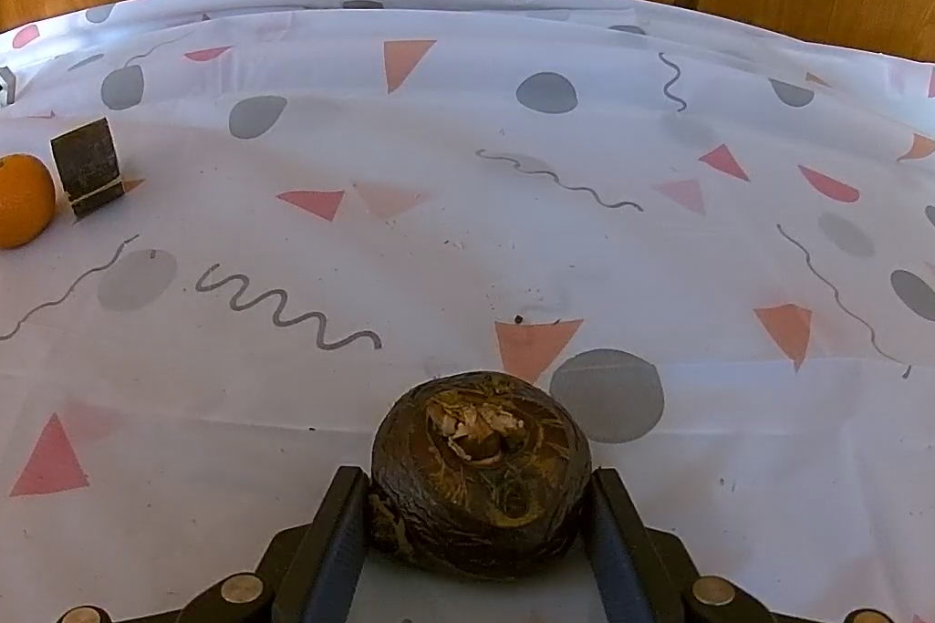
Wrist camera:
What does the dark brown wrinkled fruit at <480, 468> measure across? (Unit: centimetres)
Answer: 4.2
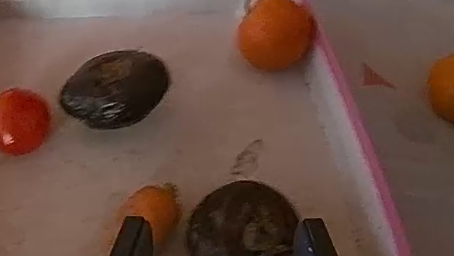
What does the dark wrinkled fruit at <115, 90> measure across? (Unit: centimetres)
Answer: 4.2
